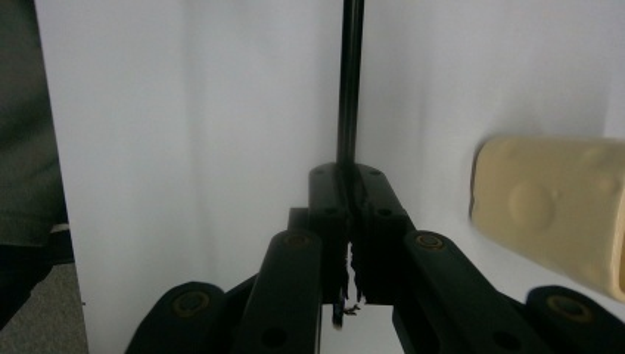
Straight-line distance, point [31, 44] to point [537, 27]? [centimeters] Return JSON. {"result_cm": 38.2}
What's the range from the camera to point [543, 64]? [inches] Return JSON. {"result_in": 10.1}
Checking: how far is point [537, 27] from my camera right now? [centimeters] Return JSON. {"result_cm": 25.0}
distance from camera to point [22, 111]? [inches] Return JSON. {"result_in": 9.3}
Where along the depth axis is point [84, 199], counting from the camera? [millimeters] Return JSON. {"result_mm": 208}
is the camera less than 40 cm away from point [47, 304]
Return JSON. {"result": false}
